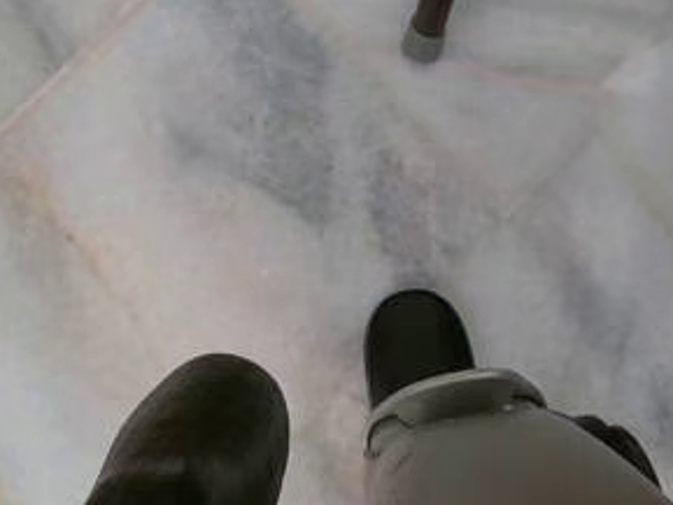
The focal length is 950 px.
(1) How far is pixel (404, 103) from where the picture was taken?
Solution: 631mm
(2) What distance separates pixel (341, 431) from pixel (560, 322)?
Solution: 162mm
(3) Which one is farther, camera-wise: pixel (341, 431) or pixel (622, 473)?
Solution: pixel (341, 431)
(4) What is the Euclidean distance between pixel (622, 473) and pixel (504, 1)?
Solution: 510mm
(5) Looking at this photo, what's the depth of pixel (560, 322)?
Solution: 620mm
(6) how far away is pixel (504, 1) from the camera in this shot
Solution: 633mm
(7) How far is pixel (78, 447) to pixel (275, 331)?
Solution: 148mm
